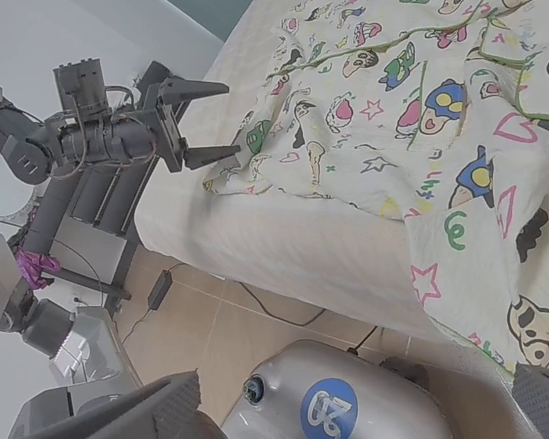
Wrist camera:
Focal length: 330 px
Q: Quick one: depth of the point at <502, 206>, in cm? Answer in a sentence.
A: The point at <502, 206> appears at a camera distance of 13.0 cm.
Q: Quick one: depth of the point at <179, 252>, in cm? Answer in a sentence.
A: The point at <179, 252> appears at a camera distance of 67.8 cm.
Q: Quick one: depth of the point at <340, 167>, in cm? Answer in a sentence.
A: The point at <340, 167> appears at a camera distance of 25.8 cm.
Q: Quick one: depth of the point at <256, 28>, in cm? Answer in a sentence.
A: The point at <256, 28> appears at a camera distance of 82.2 cm.
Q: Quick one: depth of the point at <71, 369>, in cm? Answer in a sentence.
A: The point at <71, 369> appears at a camera distance of 47.4 cm.
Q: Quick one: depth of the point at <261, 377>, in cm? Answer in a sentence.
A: The point at <261, 377> appears at a camera distance of 52.9 cm.
